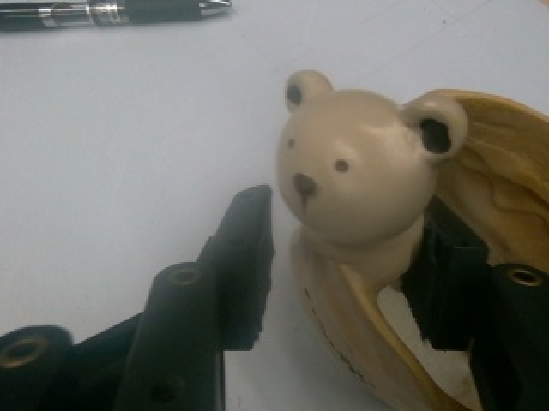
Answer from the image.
[request] What's the camera depth reading for the beige bear-headed wooden bowl at x=361, y=184 (cm)?
[reply] 6.8
[request] What's the camera depth reading for the spot at pixel x=225, y=125 (cm)?
[reply] 17.8
[request] What's the camera depth reading for the spot at pixel x=355, y=278 (cm)?
[reply] 8.2
[request] What's the camera depth reading for the spot at pixel x=446, y=307 (cm)?
[reply] 7.5
[request] What's the camera depth reading for the spot at pixel x=210, y=76 (cm)?
[reply] 19.0
